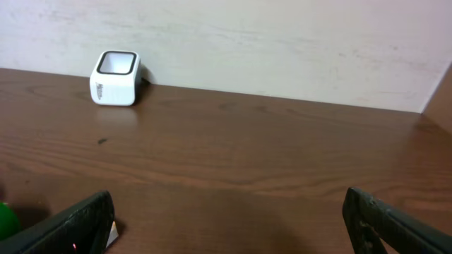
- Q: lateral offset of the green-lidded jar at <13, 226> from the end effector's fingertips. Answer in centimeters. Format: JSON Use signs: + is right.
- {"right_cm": -19.8}
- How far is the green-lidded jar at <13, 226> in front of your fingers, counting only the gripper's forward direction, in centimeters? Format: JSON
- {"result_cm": 8.2}
